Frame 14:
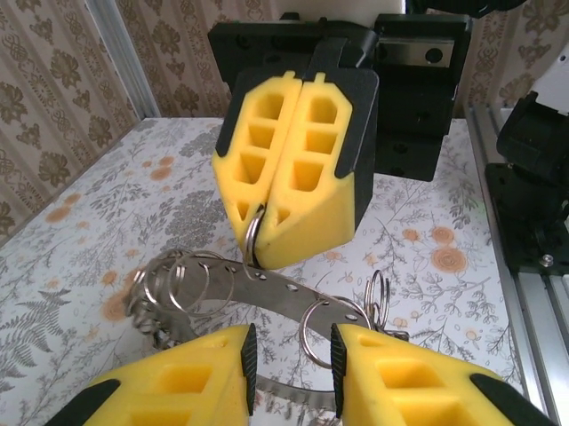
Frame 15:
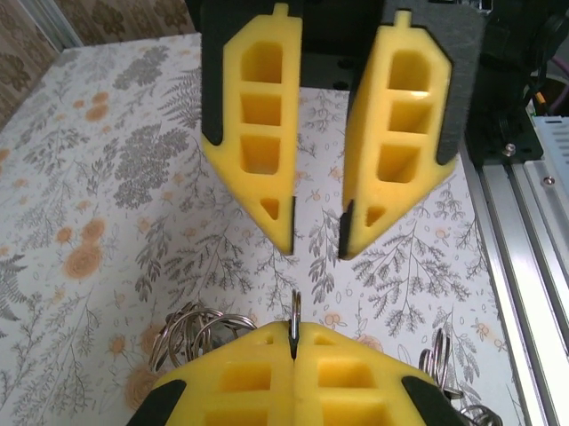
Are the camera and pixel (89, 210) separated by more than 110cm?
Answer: No
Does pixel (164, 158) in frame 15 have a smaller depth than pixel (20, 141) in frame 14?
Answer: Yes
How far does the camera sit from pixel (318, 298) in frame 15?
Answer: 32.9cm
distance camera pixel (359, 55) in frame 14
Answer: 11.7cm
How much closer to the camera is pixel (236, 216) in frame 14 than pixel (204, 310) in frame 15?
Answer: 21.8cm
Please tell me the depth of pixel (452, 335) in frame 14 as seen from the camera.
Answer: 34.1cm
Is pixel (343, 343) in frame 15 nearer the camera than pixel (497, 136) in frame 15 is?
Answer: Yes
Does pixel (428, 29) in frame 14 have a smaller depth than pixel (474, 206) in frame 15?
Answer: Yes
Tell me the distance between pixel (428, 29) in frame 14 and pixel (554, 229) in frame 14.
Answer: 39.8cm
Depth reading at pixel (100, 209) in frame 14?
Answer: 57.7cm
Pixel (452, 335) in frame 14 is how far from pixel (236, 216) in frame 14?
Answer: 31.5cm
